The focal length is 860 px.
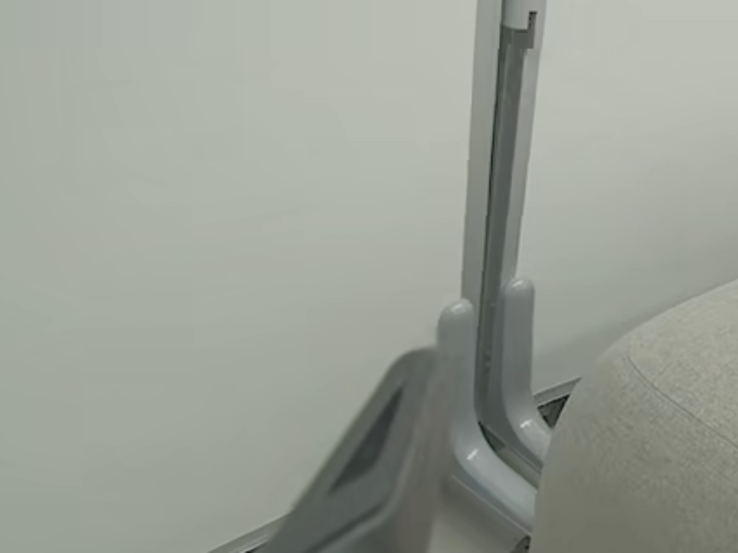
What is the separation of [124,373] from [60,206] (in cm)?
13.0

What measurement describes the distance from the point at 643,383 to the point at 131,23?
0.381 metres

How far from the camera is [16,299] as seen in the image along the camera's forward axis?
59.9 centimetres

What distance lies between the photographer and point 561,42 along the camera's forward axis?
0.746 meters

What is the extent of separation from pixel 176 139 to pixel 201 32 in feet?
0.231

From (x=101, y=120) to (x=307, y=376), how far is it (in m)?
0.265

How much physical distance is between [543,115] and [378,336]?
0.248m

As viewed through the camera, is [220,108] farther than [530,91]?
No

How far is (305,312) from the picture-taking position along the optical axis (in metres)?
0.722

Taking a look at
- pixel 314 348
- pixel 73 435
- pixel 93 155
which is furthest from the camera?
pixel 314 348

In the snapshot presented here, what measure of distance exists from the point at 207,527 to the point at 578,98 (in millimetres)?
493

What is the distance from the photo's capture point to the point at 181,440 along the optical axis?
27.90 inches

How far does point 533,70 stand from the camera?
743 millimetres

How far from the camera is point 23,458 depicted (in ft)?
2.120

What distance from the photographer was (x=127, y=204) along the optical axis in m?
0.610

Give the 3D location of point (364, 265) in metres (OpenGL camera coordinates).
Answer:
(-0.002, 0.009, -0.733)

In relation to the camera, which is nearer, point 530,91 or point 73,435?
point 73,435

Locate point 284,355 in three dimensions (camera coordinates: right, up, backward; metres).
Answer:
(-0.064, -0.064, -0.730)

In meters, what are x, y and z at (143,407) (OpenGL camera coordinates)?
(-0.155, -0.095, -0.679)

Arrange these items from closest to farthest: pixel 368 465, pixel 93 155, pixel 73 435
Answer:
pixel 368 465 → pixel 93 155 → pixel 73 435

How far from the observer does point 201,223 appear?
64.3cm

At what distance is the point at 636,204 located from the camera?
897 millimetres
